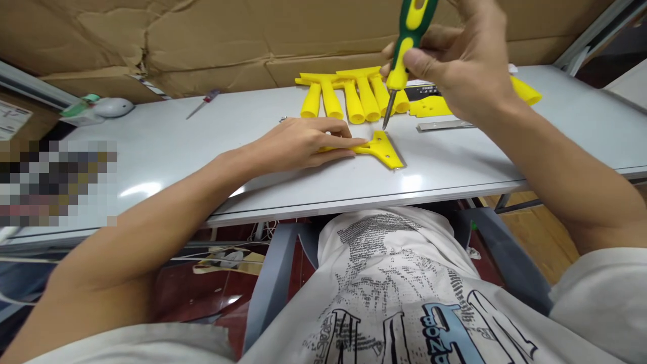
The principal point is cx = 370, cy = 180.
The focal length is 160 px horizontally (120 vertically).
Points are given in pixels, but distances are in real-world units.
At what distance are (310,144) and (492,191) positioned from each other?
25.1cm

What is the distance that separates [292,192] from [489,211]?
453 millimetres

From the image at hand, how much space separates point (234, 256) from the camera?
780 millimetres

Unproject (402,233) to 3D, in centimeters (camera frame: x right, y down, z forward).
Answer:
(6.9, 15.2, 35.1)

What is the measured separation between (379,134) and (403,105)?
0.296 ft

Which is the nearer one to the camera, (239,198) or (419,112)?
(239,198)

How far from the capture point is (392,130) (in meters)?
0.28

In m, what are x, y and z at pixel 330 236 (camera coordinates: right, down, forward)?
(-0.102, 0.188, 0.411)

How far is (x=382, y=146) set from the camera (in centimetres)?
24.9

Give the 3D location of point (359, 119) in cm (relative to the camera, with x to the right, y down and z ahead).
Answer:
(-1.9, -14.2, 28.3)

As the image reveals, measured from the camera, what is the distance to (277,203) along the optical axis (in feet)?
0.74

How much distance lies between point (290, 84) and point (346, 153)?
0.31 m

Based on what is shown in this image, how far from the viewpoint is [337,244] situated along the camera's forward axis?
0.40 metres

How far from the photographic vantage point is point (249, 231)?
39.70 inches

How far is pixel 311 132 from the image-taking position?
0.18m

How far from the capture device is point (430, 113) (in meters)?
0.29

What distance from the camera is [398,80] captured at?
176mm

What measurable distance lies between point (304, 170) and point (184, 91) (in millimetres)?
426

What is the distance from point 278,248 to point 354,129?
37.9 centimetres
